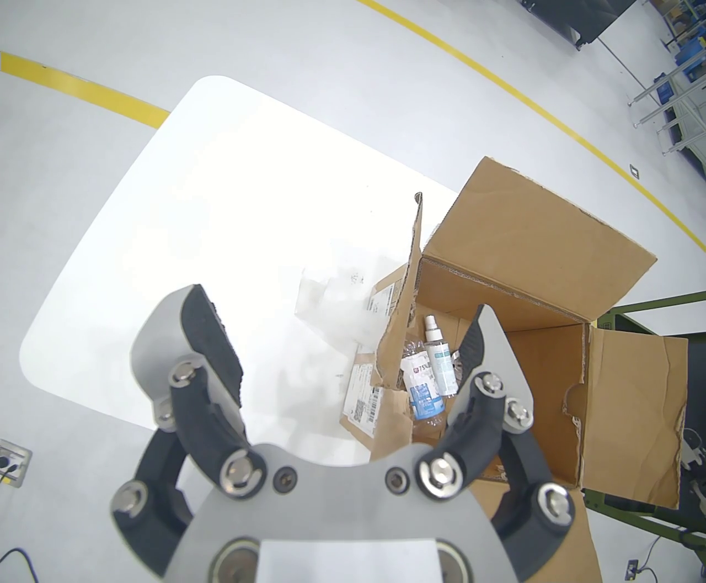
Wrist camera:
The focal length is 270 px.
Is the camera more than 0.46 m away from the point at (x=96, y=44)? -> yes
Is the camera more than 3 m away from the point at (x=436, y=105)? -> no
Is the camera more than 3.4 m away from the point at (x=528, y=158)? -> no
Is the camera more than 5 m away from the point at (x=523, y=24)? -> no
Is the camera more than 0.8 m away from the point at (x=260, y=27)? -> yes
Is the camera more than 0.2 m away from the point at (x=573, y=486)? -> yes
Please tell me the depth of the point at (x=287, y=147) as seen from the camera. (in m) -> I'd say 0.48 m.
So how far is the point at (x=287, y=147) from the point at (x=260, y=27) (m)? -> They're about 1.43 m apart.
